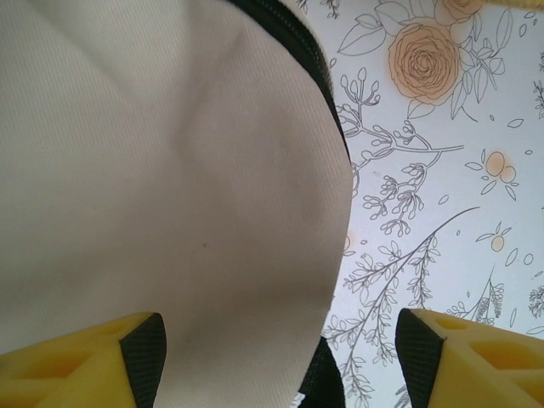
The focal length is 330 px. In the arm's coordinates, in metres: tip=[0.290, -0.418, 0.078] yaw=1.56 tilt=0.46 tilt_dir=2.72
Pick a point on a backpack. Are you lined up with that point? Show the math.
Backpack: pixel (171, 170)
Where the gripper would land: (265, 297)
Error right in the image: about -0.035 m
Error up in the image: about 0.048 m
Image right, in the arm's axes = (cos(yaw), sin(yaw)) = (cos(1.56), sin(1.56)) = (0.011, 1.000)
Image up, in the arm's axes = (-sin(yaw), cos(yaw)) = (-1.000, 0.011)
Move = error right * image right + error up * image up = -0.035 * (0.011, 1.000) + 0.048 * (-1.000, 0.011) = (-0.048, -0.034) m
Target = tip + move = (0.290, -0.418) + (-0.048, -0.034) = (0.242, -0.452) m
Length of the move = sqrt((-0.048)^2 + (-0.034)^2) = 0.059 m
Lined up (within 0.02 m)? 0.059 >= 0.02, so no
